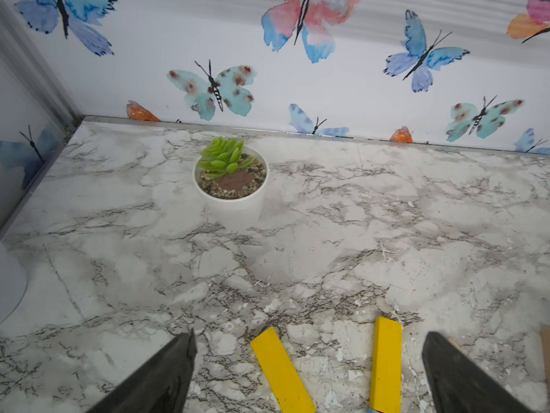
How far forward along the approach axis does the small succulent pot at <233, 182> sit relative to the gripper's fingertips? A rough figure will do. Still 8 in.
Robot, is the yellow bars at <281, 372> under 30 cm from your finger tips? Yep.
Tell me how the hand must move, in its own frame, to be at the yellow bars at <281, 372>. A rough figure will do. You'd move 1 in left, 7 in down and 3 in forward.
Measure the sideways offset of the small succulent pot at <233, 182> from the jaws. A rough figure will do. 3 in left or so.
